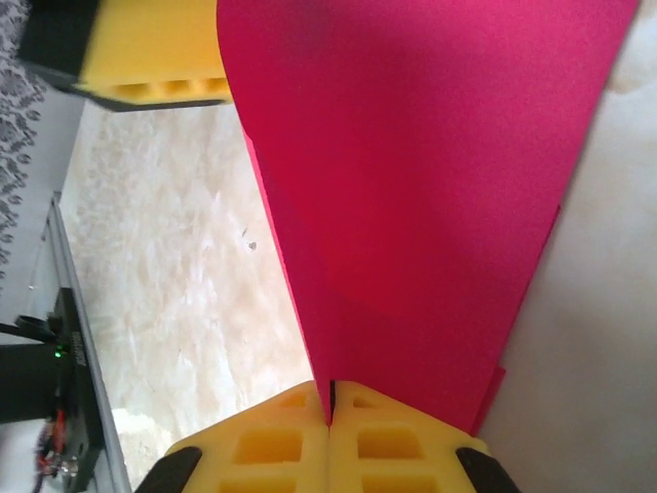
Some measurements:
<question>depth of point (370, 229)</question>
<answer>That's 11.0 cm.</answer>
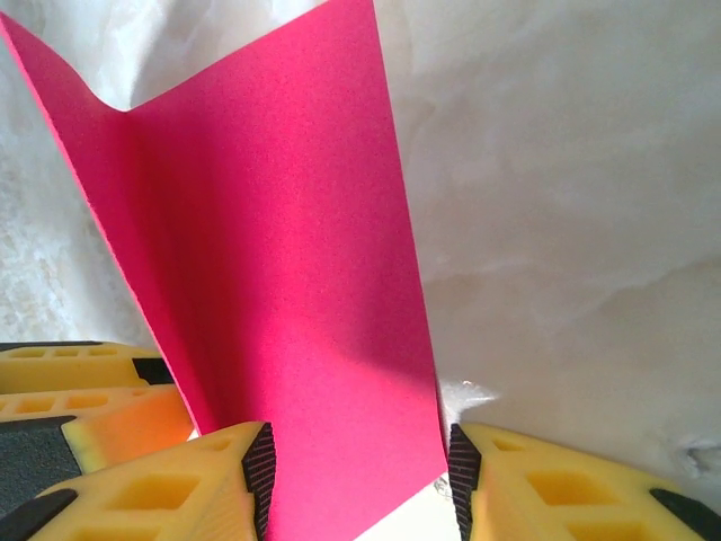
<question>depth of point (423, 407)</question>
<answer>That's 9.6 cm.</answer>
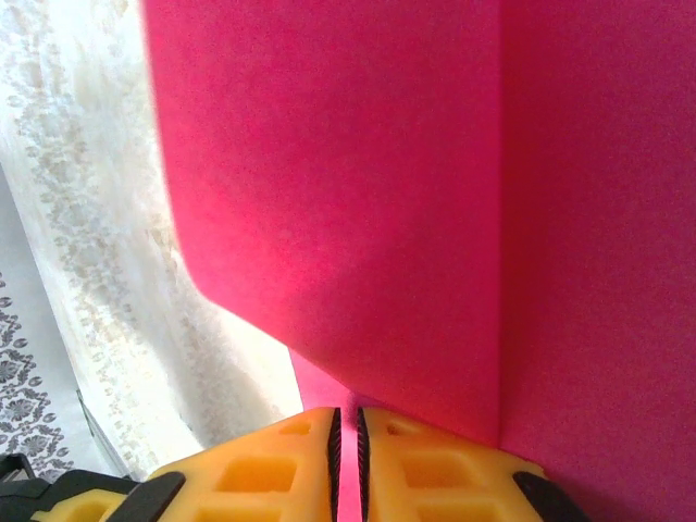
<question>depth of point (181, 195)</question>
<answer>That's 13.3 cm.</answer>
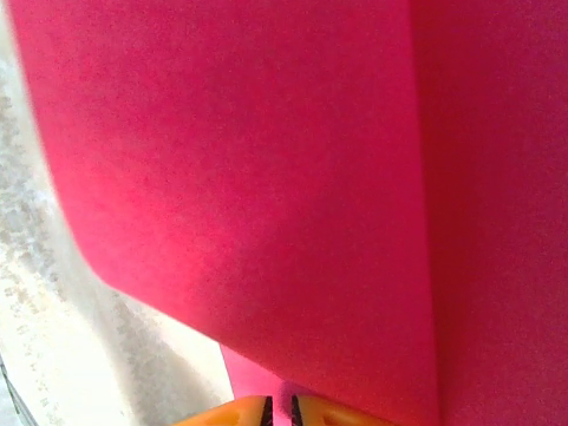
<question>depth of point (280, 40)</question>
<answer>That's 6.8 cm.</answer>
